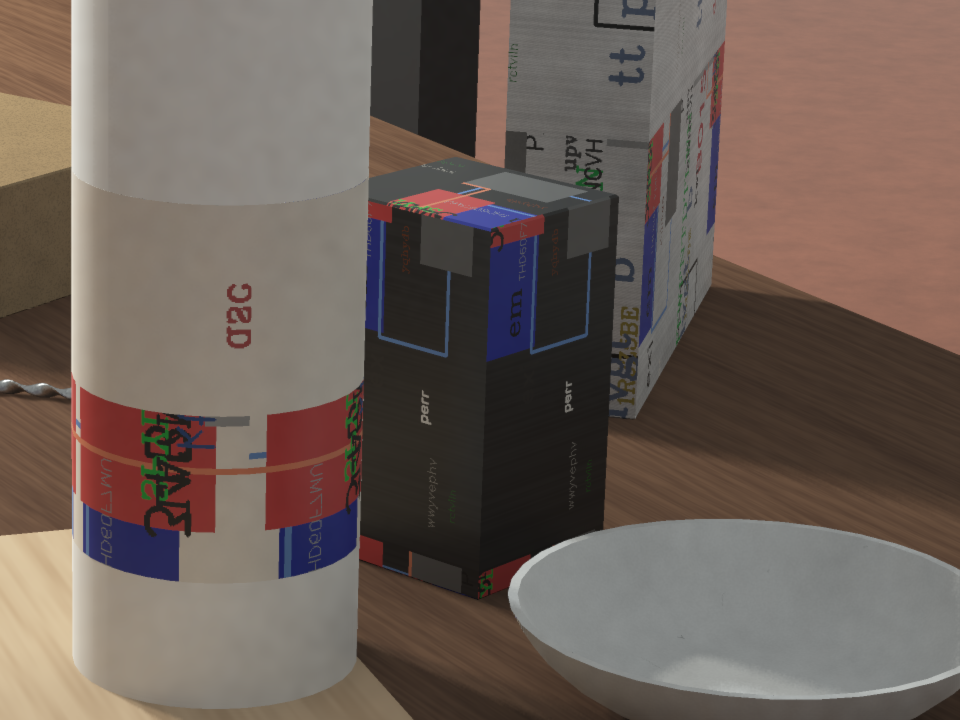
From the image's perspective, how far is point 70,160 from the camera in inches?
56.36

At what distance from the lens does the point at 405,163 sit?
5.511 feet

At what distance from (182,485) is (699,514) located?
0.26 m

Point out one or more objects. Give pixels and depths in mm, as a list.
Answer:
- box (483, 370): 1090 mm

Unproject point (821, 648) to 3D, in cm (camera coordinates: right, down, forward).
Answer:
(10.7, 9.1, 107.0)

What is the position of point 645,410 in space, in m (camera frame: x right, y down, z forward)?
(0.064, 0.019, 1.313)

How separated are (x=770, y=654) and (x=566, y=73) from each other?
11.37 inches

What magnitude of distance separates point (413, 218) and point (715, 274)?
42.6 cm

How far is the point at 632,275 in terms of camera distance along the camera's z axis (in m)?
1.28

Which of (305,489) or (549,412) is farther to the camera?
(549,412)

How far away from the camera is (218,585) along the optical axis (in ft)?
3.29

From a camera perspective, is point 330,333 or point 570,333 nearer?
point 330,333

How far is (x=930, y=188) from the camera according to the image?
514.3 centimetres

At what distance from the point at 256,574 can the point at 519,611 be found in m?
0.08

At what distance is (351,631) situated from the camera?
1043 millimetres

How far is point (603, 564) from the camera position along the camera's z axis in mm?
1080

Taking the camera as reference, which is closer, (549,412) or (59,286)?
(549,412)

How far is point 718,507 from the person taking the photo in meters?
1.21
